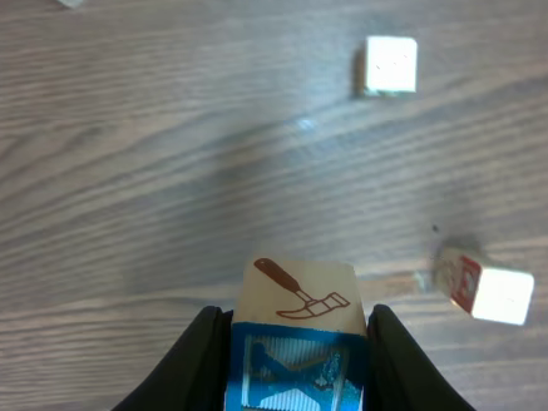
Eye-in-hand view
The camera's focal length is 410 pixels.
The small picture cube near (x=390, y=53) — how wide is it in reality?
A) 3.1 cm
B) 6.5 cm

A)

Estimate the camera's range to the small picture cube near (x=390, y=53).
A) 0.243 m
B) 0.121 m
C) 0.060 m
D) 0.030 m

A)

